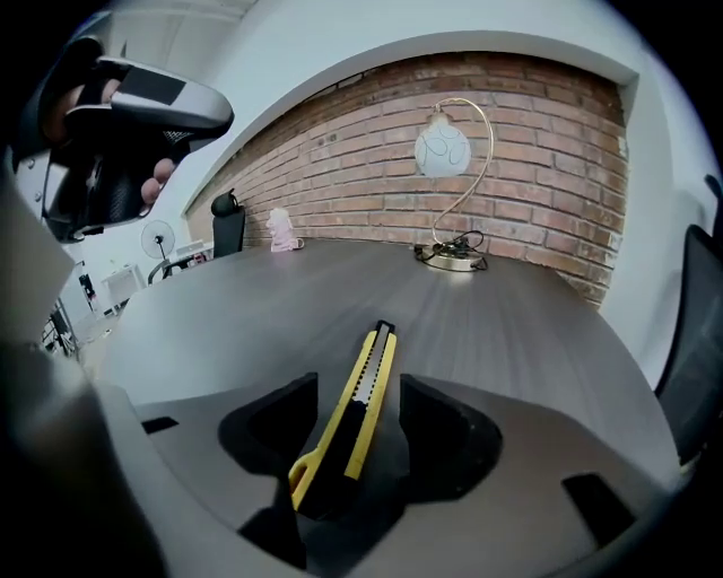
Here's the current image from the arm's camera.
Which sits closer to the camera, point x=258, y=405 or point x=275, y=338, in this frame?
point x=258, y=405
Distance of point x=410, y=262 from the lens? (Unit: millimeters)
403 mm
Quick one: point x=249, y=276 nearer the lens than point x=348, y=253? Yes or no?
yes
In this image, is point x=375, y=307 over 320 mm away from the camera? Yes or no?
no
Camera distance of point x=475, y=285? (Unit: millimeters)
277 mm
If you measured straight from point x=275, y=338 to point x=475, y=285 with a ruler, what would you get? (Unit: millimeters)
328 mm
